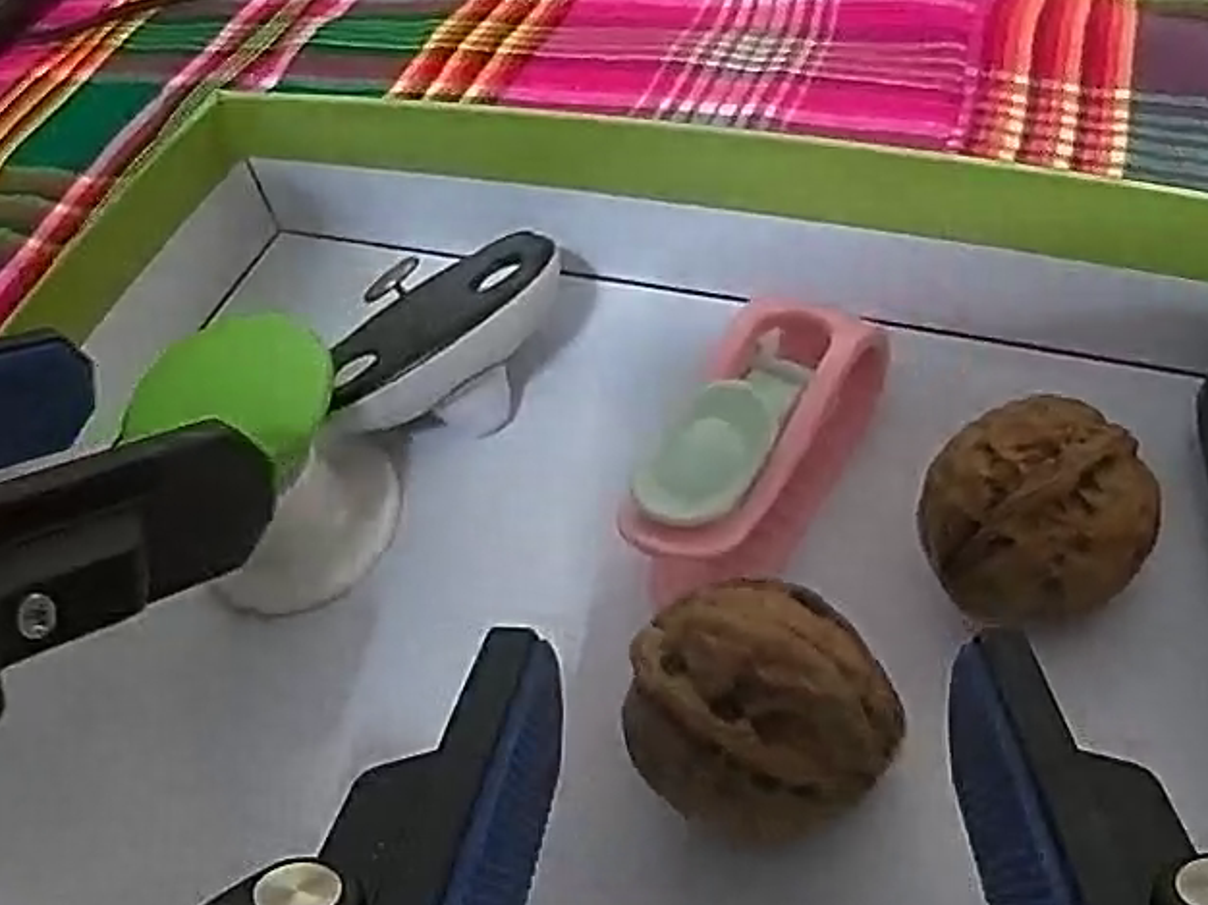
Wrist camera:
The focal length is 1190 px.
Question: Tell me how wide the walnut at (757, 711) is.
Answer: 0.028 metres.

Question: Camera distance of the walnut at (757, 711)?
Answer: 0.121 metres.

